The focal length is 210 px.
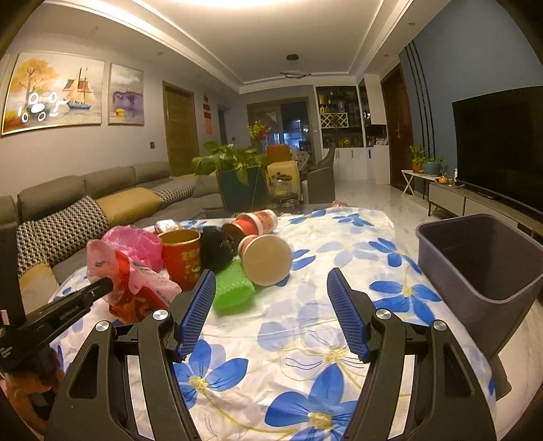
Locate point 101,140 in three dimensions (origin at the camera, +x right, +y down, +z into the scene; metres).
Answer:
(-1.713, -0.833, 1.515)

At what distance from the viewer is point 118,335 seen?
0.205ft

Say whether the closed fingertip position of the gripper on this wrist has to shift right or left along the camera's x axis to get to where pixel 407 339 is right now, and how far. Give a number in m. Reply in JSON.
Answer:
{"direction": "right", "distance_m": 0.053}

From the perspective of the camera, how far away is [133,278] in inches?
7.47

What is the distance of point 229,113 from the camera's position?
4.812m

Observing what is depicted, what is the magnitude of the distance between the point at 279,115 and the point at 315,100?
36.91 inches

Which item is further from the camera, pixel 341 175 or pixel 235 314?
pixel 341 175

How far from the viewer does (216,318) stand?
0.776 ft

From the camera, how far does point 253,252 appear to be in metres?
0.277

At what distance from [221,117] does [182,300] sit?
5291 mm

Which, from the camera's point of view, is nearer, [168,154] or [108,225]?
[108,225]

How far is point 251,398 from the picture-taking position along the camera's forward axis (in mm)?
130

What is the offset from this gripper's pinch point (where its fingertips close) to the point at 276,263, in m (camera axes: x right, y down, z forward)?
(0.009, 0.020, 0.151)

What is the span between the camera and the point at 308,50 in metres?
2.733

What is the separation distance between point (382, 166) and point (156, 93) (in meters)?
4.364

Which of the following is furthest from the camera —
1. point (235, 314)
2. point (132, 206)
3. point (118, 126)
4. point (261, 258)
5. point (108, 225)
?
point (118, 126)

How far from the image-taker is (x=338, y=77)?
3.886 meters

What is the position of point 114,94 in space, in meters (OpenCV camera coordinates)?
(-1.723, -1.415, 1.516)

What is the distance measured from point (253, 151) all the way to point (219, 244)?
0.475m

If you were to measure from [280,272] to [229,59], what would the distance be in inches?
159.53

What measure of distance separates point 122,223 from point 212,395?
1641 mm

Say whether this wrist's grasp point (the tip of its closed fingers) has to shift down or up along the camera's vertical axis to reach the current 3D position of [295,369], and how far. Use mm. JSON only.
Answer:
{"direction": "down", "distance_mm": 91}

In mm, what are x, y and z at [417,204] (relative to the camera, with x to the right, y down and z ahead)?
(1968, -231, 2293)

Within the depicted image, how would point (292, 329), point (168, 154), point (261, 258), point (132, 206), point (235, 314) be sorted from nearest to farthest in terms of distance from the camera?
point (292, 329), point (235, 314), point (261, 258), point (132, 206), point (168, 154)

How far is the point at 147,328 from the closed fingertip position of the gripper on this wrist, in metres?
0.082

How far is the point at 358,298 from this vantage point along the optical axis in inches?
3.32

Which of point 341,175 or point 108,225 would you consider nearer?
point 108,225
